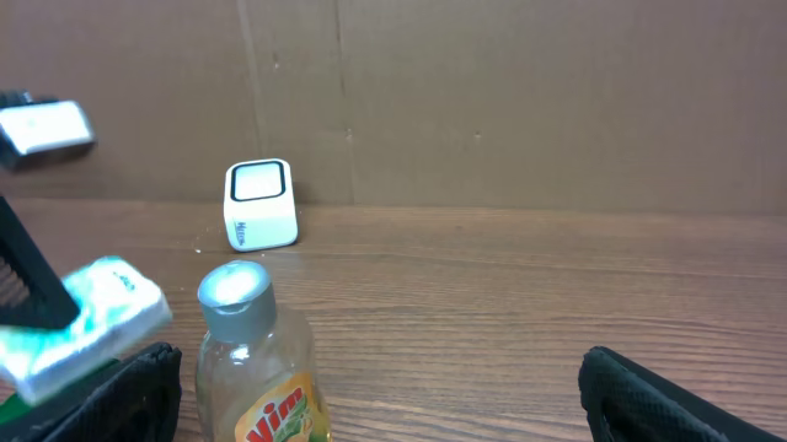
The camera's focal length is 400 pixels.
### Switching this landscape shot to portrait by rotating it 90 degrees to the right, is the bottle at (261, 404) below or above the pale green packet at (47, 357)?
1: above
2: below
2: below

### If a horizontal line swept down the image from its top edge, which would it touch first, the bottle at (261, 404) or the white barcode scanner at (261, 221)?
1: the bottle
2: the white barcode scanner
2: the white barcode scanner

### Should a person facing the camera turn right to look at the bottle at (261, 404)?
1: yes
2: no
1: yes

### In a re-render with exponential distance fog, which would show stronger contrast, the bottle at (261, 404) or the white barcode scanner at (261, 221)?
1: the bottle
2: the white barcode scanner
1: the bottle

